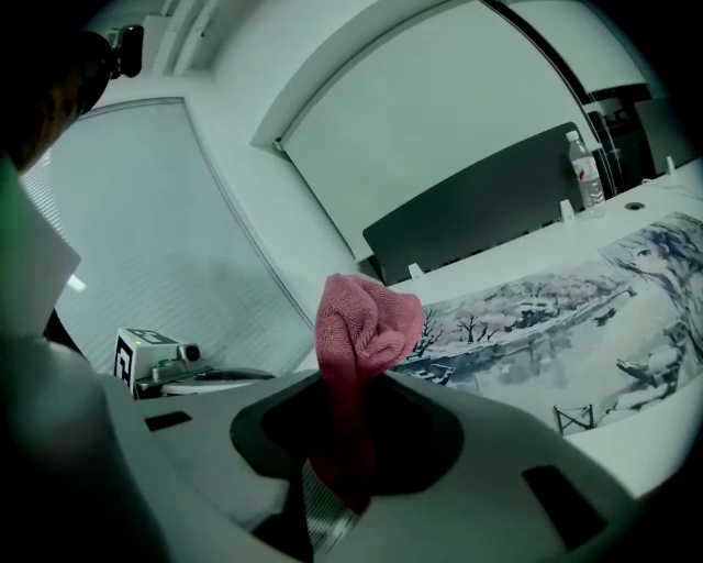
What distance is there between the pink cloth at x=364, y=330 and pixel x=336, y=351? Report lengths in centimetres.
1.8
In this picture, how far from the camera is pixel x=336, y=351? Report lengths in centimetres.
8.4
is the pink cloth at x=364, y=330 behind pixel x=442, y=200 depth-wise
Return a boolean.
False
